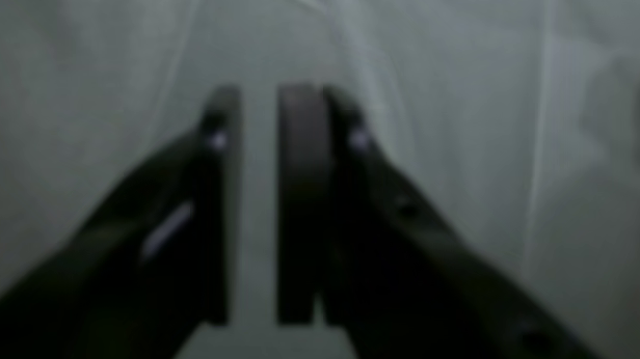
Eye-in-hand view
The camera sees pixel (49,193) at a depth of 9 inches.
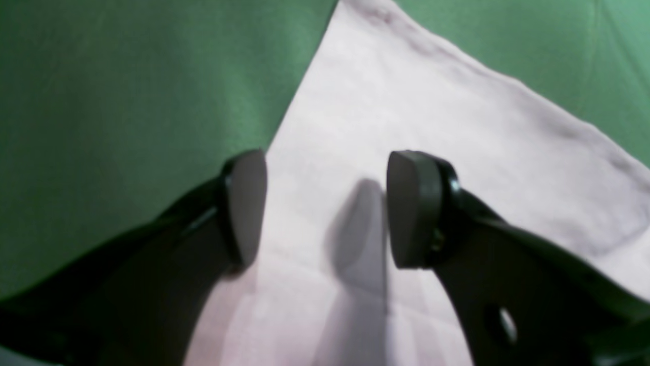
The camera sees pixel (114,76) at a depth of 4 inches.
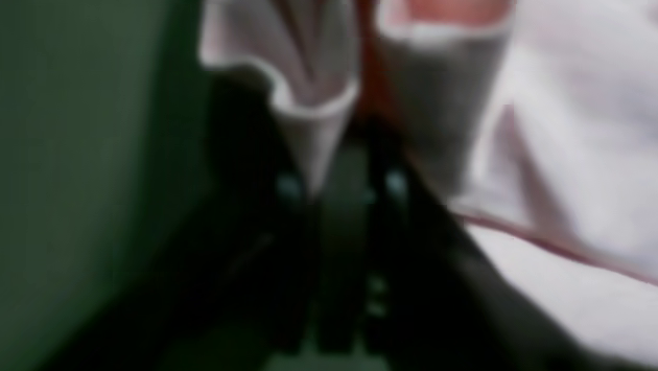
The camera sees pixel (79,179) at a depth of 5 inches.
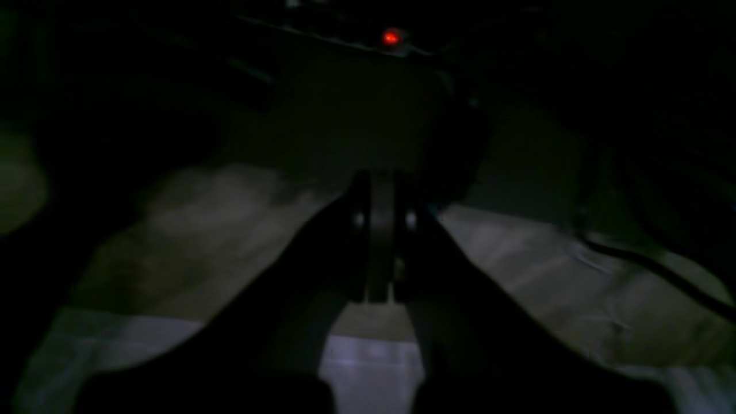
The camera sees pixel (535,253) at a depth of 28 inches.
